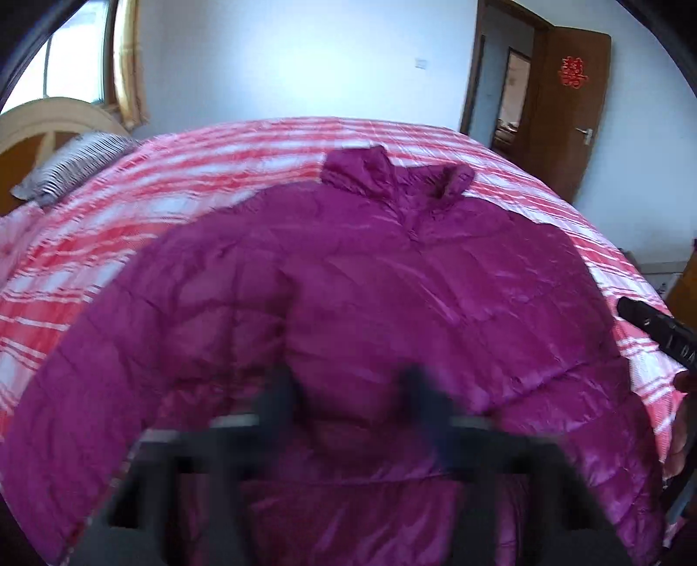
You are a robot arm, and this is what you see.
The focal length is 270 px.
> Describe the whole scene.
A purple quilted jacket is spread out on a bed with a red and white patterned cover, in a room with pale walls. A striped pillow lies near the headboard on the left, by a window, and a brown door stands open at the back right. Blurry dark gripper fingers are in the foreground, and part of a hand with a black device shows at the right edge.
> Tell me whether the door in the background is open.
Yes, it is open.
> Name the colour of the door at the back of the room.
The door is brown.
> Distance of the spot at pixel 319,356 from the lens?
5.8 in
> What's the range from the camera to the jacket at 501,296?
7.7 in
